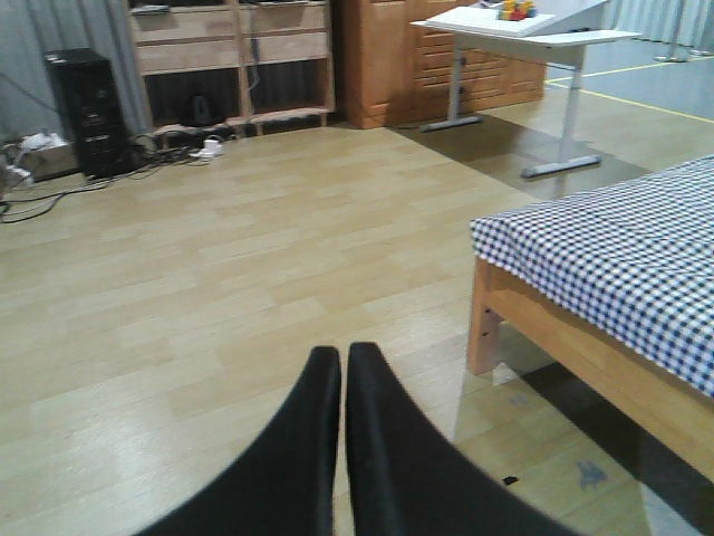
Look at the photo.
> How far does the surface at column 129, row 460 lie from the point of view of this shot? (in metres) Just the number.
1.248
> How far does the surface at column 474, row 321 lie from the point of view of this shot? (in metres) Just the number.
1.397
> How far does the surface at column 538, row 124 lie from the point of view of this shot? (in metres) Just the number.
3.590
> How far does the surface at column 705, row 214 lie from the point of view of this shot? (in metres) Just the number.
1.191
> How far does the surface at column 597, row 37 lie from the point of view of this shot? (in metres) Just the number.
2.562
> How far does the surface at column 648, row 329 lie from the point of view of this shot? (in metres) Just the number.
0.930
